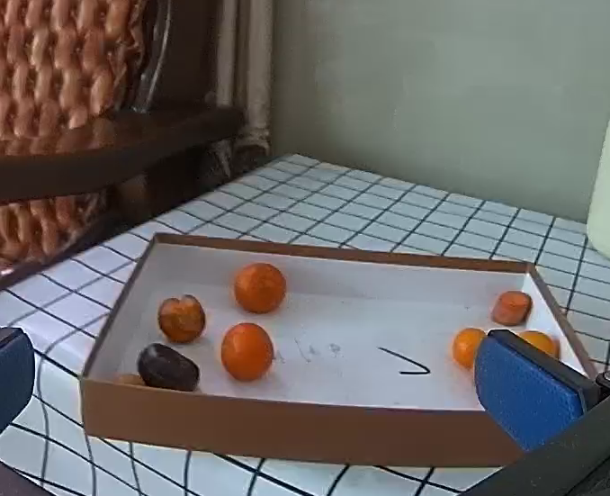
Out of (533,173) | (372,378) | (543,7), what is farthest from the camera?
(533,173)

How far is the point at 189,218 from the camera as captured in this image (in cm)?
72.1

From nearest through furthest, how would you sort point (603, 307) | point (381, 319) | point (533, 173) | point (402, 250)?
point (381, 319) → point (603, 307) → point (402, 250) → point (533, 173)

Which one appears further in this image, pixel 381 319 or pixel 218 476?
pixel 381 319

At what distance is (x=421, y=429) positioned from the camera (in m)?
0.39

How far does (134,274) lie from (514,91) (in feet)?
1.81

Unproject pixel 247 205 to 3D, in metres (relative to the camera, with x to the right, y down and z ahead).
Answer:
(-0.066, -0.048, 0.775)

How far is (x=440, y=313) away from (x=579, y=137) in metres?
0.38

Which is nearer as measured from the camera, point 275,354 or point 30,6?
point 275,354

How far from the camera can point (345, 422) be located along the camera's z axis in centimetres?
38.8

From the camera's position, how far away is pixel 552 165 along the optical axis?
2.710 feet

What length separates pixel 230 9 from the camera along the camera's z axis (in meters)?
0.91

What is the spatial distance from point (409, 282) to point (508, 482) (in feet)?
1.67

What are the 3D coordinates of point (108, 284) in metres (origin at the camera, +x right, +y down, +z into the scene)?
(-0.171, 0.033, 0.574)

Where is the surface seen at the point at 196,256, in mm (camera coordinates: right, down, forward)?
(-92, 7, 569)

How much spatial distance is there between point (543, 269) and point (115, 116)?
1.779 feet

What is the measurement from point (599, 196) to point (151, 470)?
55.8 centimetres

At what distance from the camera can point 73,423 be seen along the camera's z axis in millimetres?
418

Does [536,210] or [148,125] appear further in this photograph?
[536,210]

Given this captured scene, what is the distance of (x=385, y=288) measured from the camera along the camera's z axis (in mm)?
579

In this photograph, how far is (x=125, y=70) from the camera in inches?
32.59

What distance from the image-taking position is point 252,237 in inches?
27.48

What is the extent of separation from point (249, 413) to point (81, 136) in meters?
0.47
